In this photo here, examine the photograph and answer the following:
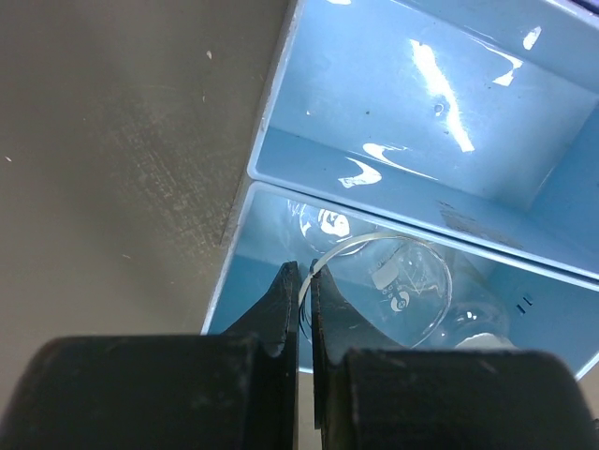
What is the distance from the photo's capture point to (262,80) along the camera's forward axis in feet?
0.542

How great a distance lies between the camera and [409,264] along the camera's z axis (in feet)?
0.690

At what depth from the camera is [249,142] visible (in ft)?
0.580

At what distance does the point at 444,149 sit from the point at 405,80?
0.042 meters

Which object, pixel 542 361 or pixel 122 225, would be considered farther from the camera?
pixel 122 225

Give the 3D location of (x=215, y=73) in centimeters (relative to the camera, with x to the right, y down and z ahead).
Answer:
(-3.9, -6.7, 16.2)

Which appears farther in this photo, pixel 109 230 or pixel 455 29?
pixel 109 230

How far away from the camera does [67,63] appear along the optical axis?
15.3cm

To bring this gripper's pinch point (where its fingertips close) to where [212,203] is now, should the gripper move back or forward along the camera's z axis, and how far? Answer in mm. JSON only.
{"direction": "forward", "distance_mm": 39}

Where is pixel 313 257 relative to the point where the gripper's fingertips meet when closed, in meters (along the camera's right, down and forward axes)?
(0.004, -0.001, 0.058)

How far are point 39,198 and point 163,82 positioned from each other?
8.5 centimetres

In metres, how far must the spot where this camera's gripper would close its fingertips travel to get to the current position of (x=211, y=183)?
0.071

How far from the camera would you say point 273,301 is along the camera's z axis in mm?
101

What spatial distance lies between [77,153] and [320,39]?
12.3 cm

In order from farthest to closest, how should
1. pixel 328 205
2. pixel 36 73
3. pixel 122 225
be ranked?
pixel 122 225, pixel 36 73, pixel 328 205

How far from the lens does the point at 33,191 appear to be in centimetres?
17.5

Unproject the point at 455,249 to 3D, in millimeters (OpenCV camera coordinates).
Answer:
(88, 14, 213)

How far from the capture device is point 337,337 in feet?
0.249

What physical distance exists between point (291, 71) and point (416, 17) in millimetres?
59

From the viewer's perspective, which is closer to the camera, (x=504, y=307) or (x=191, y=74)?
(x=191, y=74)

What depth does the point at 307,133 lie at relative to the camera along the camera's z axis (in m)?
0.174

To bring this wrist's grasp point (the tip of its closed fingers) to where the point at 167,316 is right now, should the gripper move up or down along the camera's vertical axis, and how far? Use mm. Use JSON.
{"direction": "down", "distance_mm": 35}

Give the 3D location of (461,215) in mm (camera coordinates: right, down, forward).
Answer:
(65, -4, 150)

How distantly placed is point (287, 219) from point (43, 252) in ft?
0.423

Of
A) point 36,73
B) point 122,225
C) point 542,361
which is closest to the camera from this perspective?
point 542,361

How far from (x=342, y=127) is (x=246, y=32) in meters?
0.059

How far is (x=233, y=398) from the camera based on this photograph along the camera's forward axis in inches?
1.33
